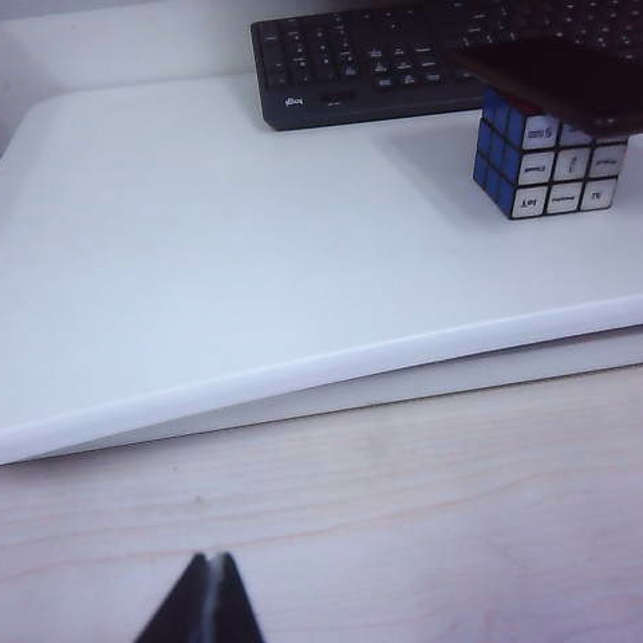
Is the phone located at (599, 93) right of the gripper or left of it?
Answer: right
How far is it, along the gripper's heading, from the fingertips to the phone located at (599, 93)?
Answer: 9.4 in
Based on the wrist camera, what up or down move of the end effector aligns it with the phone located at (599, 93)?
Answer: up 1.4 in
